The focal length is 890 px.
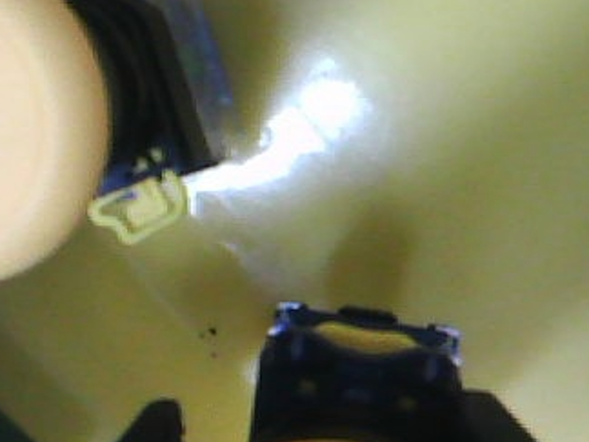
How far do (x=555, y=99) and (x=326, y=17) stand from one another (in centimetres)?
4.4

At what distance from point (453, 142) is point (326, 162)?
0.95 inches

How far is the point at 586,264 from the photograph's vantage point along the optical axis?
0.549ft

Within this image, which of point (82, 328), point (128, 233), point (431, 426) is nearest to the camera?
point (431, 426)

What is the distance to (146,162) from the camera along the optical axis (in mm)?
139

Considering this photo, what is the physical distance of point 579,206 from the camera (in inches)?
6.51

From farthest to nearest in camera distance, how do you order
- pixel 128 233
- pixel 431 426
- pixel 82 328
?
pixel 82 328 → pixel 128 233 → pixel 431 426

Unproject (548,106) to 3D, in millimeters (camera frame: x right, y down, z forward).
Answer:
(46, -21, 163)

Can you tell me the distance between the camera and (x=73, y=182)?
0.100 m

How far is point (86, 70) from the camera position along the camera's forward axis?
3.92 inches

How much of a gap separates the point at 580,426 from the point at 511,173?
0.052 m

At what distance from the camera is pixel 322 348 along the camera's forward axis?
0.356ft

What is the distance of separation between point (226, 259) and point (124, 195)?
0.041m

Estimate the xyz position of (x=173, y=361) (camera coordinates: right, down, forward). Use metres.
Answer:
(-0.024, 0.027, 0.175)

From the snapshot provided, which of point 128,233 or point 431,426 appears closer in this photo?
point 431,426

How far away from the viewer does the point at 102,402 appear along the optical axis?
155 mm

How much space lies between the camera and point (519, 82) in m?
0.162

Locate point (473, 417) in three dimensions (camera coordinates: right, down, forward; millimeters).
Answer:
(21, 23, 104)

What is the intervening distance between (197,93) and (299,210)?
0.034 m

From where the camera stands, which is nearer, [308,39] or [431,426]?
[431,426]

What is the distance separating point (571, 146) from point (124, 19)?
83mm

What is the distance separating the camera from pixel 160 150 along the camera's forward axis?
0.138m

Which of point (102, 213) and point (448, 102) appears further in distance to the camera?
point (448, 102)
